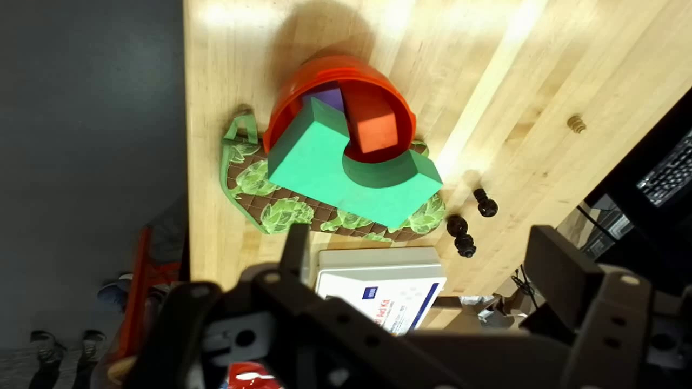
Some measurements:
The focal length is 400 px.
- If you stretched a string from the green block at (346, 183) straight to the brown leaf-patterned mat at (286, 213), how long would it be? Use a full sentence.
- The vector from the green block at (346, 183) to the brown leaf-patterned mat at (286, 213) has a length of 17.6cm.
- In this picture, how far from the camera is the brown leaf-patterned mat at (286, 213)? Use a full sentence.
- From the viewpoint of this photo, the brown leaf-patterned mat at (286, 213) is 52.0cm away.
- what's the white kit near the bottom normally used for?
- It's a first aid kit, used for treating minor injuries.
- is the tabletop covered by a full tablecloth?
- No, most of the wood surface is bare.
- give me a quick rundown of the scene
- A wooden tabletop holds an orange-red bowl with colored blocks in it, including a green one with a curved cutout sticking out over the rim. Under it is a green-edged brown cloth with a leafy vegetable print, and a white first aid kit sits nearby. Some small dark pieces are off to the right, and parts of the black gripper fill the bottom of the view.
